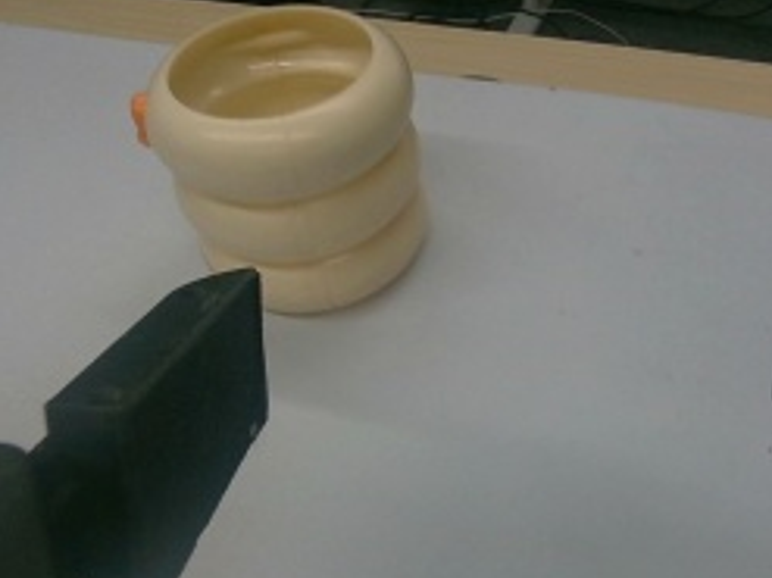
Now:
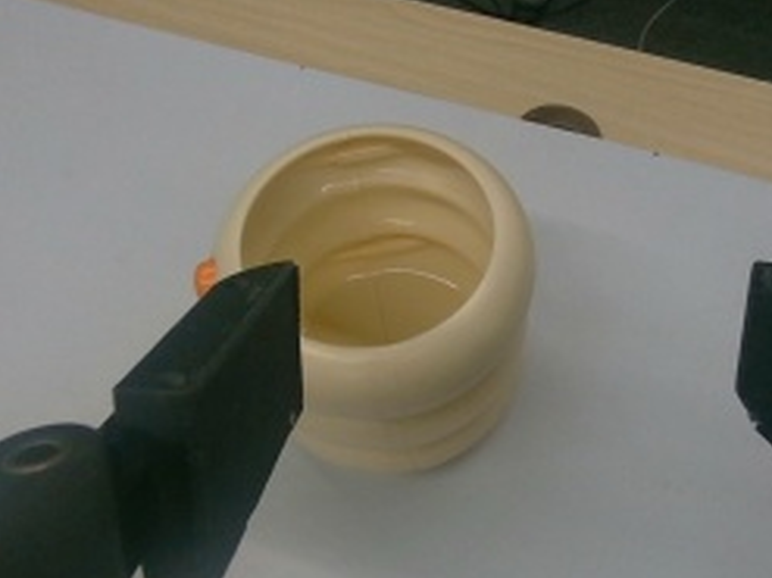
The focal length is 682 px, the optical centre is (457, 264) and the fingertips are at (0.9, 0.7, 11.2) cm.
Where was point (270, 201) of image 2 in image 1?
[195, 72]
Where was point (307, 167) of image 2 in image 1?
[230, 51]
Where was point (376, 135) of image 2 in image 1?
[288, 16]
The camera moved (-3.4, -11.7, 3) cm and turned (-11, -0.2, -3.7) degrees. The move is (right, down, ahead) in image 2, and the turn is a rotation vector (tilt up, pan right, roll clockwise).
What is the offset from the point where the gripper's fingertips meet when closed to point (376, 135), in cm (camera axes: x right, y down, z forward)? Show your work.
Same point in image 1: (288, 16)
Lens distortion: small
Corrected for the turn = (288, 16) rotated by (11, 0.2, 3.7) degrees = (297, -157)
Shift in y = -157 - 135 = -292 px
Pixels from centre = -157 - 264 = -421 px
Depth = (focal length * move down - pixels from centre * move ahead) / shift = (682 * (-11.7) - (-421) * 3) / (-292) = (-7979.4 - (-1263)) / (-292) = -6716.4 / (-292) = 23.0 cm
Right of the camera = (x - centre x) * depth / focal length = (376 - 457) * 23.0 / 682 = -2.7 cm
Down from the camera = (y - centre y) * depth / focal length = (135 - 264) * 23.0 / 682 = -4.4 cm
Offset = (right, down, depth) - fingertips = (-2.7, -4.4, 23.0) - (0.9, 0.7, 11.2) = (-3.6, -5.1, 11.8) cm
Between the fingers? no
